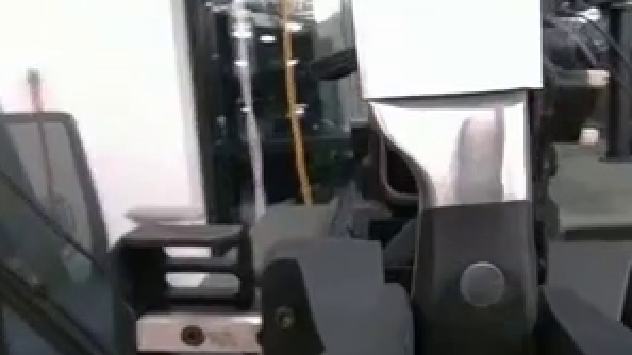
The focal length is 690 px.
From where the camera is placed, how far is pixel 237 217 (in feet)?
11.996

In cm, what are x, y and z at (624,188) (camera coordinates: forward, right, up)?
(108.8, 51.4, -1.7)

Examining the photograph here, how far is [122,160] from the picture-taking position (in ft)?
11.598

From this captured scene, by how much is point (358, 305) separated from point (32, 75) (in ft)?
11.782

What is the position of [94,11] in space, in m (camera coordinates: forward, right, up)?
(3.443, -1.023, 0.781)

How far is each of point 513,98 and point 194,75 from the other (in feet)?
11.897

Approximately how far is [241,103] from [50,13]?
0.957 metres

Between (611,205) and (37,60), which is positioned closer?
(611,205)

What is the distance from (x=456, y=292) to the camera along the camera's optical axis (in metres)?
0.093

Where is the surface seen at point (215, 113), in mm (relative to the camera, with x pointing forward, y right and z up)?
(3668, -495, 326)

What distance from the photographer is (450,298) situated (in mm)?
93

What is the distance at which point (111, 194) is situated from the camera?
3.545m

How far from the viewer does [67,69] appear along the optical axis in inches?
136.63

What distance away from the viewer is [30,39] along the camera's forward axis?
3427 millimetres

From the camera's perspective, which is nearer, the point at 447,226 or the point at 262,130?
the point at 447,226

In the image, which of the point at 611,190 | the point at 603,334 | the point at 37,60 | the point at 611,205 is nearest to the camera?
the point at 603,334

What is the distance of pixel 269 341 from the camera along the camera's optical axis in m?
0.179

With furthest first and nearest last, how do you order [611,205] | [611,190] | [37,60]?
[37,60], [611,190], [611,205]

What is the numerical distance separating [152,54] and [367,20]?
354.1 cm

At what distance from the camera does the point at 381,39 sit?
89 mm

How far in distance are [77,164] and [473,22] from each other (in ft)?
8.123

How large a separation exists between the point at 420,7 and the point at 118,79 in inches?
140.38

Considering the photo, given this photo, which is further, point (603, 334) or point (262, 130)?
point (262, 130)
